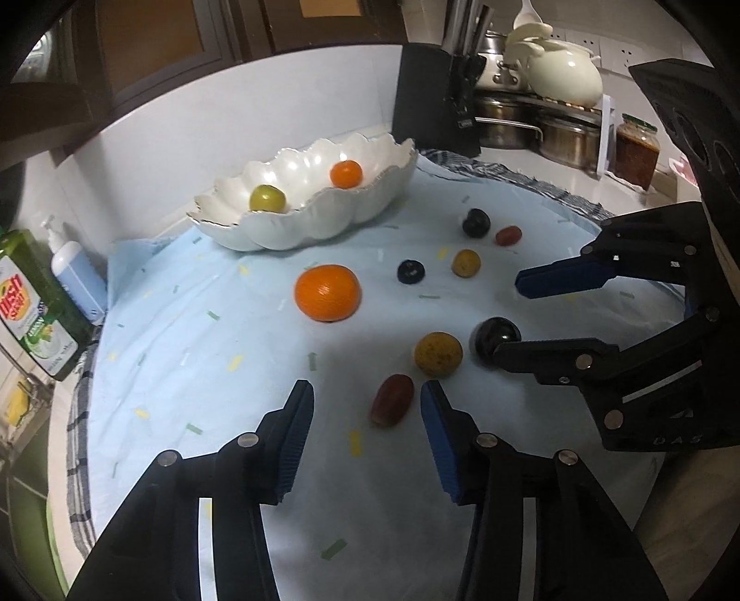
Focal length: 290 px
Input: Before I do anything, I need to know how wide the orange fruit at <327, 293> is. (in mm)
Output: 46 mm
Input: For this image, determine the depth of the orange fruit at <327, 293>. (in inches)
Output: 7.3 in
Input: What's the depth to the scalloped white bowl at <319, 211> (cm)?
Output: 22.1 cm
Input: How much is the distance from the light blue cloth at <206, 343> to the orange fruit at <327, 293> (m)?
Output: 0.116 m
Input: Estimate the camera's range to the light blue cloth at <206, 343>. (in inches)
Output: 8.2 in
